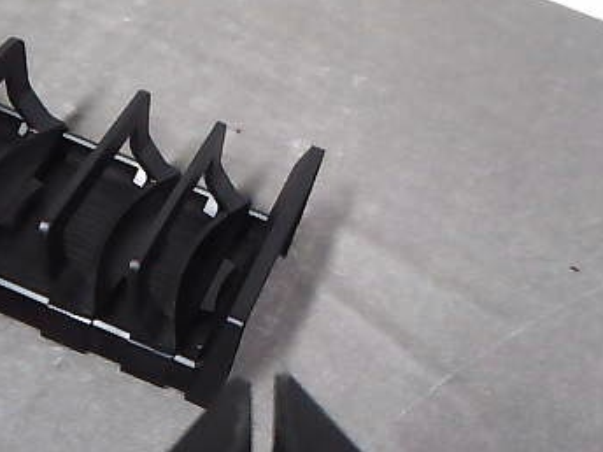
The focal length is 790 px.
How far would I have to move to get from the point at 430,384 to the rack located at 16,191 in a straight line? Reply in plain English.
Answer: Around 23.8 cm, point to point.
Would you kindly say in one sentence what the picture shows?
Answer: The picture shows a black slotted rack on a grey surface, seen from above with dark gripper tips at the bottom edge.
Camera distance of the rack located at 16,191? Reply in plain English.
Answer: I'd estimate 40.5 cm.
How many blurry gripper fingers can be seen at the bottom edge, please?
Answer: Two
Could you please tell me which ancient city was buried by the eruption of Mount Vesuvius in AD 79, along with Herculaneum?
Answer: Pompeii
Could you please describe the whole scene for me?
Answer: A black rack-like object with upright, angled dividers sits at the left on a plain grey surface. The surface is mostly bare, with a few small dark specks and a faint pale line. The blurry dark tips of what appears to be a gripper show at the bottom edge.
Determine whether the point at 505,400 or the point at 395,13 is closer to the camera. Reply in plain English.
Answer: The point at 505,400, by the look of it.
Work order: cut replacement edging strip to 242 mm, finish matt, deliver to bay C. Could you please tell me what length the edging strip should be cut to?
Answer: 242 mm
